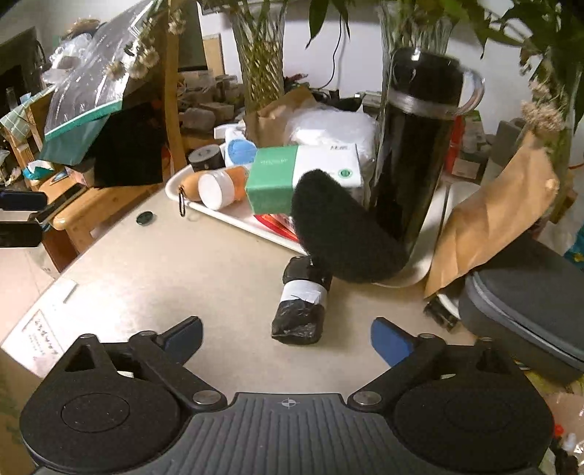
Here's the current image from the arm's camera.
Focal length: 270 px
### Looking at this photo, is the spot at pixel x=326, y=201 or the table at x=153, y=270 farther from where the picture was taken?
The table at x=153, y=270.

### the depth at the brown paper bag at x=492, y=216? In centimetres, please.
22.0 centimetres.

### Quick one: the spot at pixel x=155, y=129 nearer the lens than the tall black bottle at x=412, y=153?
Nope.

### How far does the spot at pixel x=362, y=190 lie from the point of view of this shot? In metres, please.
0.284 metres.

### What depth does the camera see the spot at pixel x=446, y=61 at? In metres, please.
0.141 metres.

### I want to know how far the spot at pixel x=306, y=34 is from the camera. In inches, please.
29.7 inches.

